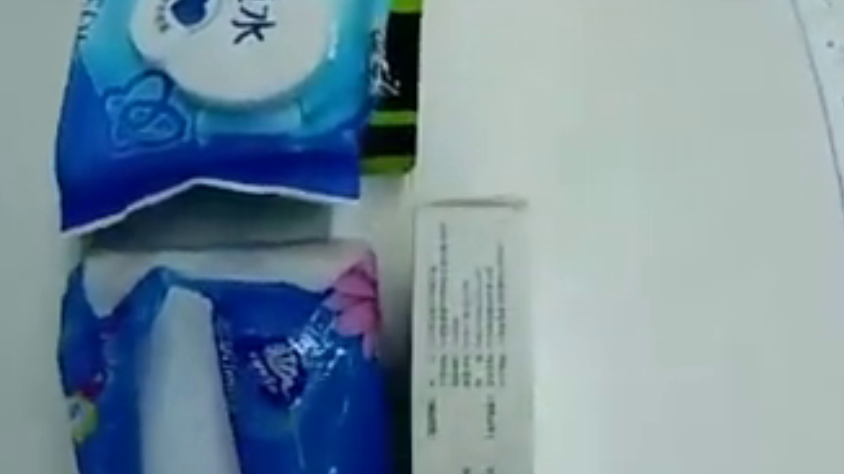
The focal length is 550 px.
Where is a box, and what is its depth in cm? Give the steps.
Pixel: (475, 374)
Opposite edges: (412, 441), (532, 441)
Size in the image = 532 - 412 = 120 px
Actual size ≈ 2.8 cm
Depth = focal length × actual size / size in the image = 550 × 2.8 / 120 = 12.8 cm
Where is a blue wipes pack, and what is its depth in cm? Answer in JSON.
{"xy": [239, 6], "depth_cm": 14.8}
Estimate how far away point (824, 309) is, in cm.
22.3
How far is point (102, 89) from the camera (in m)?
0.136
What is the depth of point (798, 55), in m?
0.248
